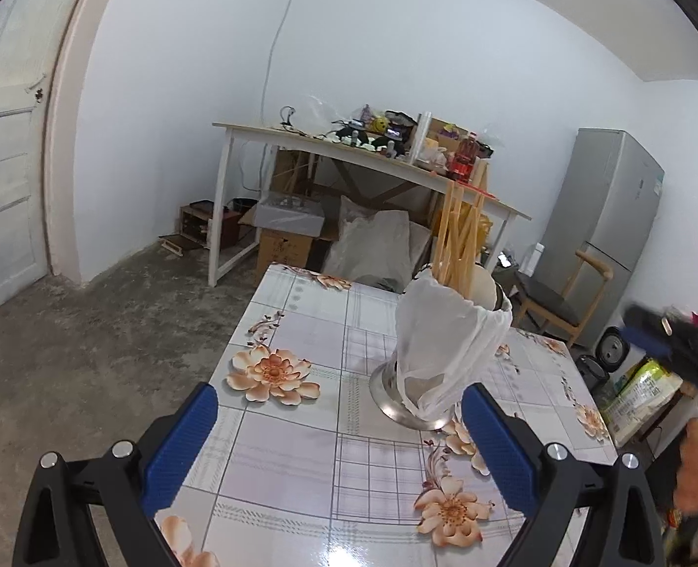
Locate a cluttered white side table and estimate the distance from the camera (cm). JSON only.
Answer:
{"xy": [361, 154], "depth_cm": 95.5}

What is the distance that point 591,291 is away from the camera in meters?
1.666

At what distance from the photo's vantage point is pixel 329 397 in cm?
33.0

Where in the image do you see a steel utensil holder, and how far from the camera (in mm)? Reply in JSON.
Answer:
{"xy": [387, 398], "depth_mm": 337}

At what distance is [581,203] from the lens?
1.659m

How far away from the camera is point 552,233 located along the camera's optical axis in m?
2.008

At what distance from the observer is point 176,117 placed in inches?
49.76

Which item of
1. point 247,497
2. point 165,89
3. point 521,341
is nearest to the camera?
point 247,497

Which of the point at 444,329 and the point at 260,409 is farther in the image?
the point at 260,409

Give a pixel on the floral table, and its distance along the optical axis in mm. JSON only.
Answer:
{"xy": [286, 445], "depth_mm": 256}

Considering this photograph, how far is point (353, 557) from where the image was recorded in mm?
167

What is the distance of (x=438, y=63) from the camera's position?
1775 mm

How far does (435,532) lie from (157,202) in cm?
177.8

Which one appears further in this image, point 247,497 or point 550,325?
point 550,325

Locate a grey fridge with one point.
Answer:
(602, 209)

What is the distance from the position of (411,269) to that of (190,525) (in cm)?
159.7

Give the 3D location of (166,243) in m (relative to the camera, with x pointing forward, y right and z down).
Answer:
(1.481, -1.024, -0.241)

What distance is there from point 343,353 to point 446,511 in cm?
24.6

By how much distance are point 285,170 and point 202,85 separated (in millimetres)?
762

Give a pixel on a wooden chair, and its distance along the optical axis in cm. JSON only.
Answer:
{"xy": [562, 302], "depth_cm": 125.7}

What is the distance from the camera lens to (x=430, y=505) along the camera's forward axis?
22.8 cm

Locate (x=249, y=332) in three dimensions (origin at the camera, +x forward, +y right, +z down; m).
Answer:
(0.391, -0.135, 0.066)
